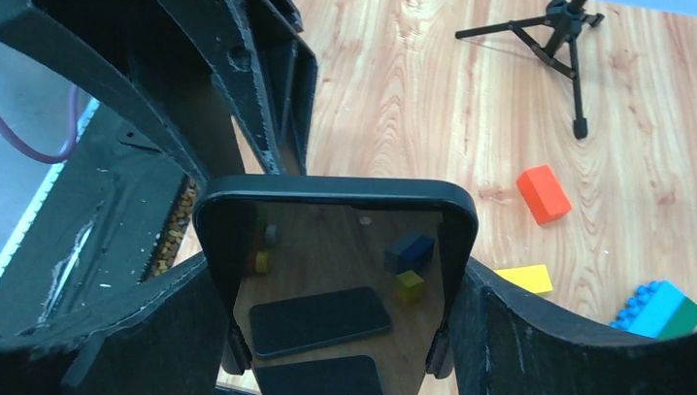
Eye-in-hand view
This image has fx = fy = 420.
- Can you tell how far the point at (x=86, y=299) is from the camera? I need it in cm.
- 36.1 centimetres.
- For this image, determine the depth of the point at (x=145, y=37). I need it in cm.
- 15.1 centimetres.
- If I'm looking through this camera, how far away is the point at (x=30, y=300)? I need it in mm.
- 355 millimetres.
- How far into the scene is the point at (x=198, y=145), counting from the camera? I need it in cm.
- 17.7 centimetres.
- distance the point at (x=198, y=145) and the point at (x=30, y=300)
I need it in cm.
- 29.5 centimetres.
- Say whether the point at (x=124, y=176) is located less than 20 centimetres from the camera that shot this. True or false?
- False.
